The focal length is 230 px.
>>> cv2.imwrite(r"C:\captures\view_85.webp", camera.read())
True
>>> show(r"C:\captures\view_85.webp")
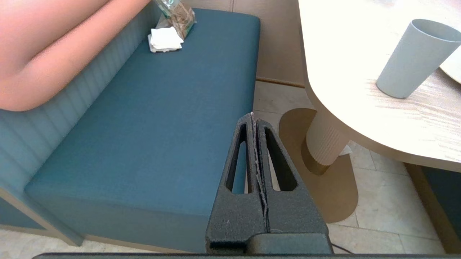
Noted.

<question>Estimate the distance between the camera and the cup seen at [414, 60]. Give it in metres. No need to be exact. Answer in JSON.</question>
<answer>{"result_m": 0.37}</answer>
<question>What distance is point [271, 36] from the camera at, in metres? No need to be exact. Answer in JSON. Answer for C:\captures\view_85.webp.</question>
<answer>{"result_m": 1.53}</answer>
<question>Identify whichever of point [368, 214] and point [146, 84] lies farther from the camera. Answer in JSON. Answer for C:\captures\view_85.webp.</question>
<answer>{"result": "point [368, 214]"}</answer>
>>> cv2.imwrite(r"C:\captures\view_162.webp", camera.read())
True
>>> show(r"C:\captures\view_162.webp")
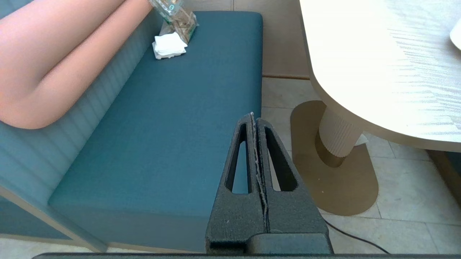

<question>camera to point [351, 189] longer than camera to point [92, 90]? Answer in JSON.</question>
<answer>{"result": true}</answer>
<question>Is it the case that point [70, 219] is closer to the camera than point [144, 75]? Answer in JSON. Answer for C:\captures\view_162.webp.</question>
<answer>{"result": true}</answer>
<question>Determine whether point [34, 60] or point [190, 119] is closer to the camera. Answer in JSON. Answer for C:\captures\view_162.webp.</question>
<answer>{"result": "point [34, 60]"}</answer>
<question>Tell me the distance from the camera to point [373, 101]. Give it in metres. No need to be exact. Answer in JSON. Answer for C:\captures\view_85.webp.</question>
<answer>{"result_m": 0.42}</answer>
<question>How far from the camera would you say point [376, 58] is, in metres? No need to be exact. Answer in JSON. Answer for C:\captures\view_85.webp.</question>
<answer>{"result_m": 0.52}</answer>
